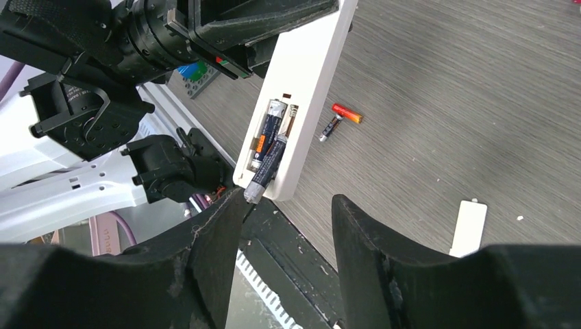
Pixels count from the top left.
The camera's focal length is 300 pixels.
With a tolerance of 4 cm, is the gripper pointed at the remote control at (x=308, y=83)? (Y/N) Y.
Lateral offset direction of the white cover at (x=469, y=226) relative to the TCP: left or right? Right.
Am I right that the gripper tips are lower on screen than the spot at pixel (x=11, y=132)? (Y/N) Y.
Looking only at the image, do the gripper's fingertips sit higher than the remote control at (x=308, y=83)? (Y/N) N.
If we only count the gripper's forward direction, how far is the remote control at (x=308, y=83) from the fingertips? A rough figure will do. 6 cm.
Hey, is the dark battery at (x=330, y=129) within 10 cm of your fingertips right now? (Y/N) N.
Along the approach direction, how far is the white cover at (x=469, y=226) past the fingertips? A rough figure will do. 6 cm.
